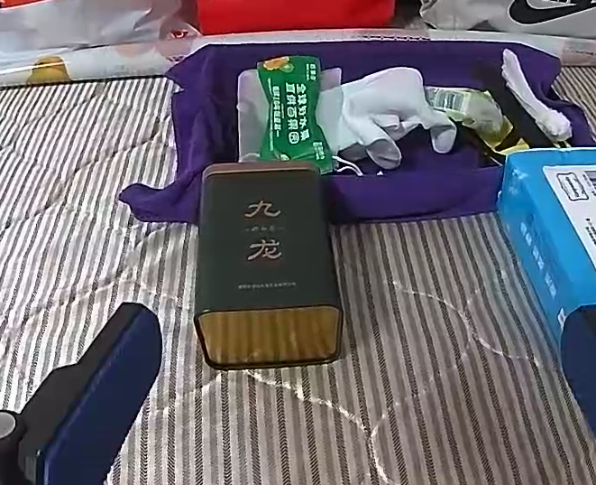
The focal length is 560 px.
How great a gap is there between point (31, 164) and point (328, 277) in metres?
0.320

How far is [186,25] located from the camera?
1.970 ft

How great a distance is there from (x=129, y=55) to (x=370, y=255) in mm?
327

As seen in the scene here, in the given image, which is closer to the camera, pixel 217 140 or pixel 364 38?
pixel 217 140

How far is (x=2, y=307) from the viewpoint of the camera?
1.195 feet

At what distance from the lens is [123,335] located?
0.339 ft

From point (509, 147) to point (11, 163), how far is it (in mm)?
446

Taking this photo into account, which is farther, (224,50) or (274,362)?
(224,50)

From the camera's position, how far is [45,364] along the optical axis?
0.334 metres

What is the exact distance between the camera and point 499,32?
0.558m

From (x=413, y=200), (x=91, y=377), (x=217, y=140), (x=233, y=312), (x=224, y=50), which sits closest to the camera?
(x=91, y=377)

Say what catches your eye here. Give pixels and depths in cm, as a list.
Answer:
- small wrapped packet [453, 102]: 41.8 cm
- purple cloth [386, 191]: 39.5 cm
- green packet [292, 120]: 43.6 cm
- dark tin [270, 265]: 30.8 cm

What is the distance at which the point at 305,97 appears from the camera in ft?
1.454

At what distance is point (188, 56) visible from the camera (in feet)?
1.694

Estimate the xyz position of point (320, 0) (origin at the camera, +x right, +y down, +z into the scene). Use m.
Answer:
(0.021, -0.266, 0.572)

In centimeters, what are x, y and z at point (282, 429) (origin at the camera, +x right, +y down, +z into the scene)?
(-1.1, 10.9, 31.0)

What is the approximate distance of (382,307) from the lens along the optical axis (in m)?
0.366

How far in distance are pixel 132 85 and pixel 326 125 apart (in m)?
0.239
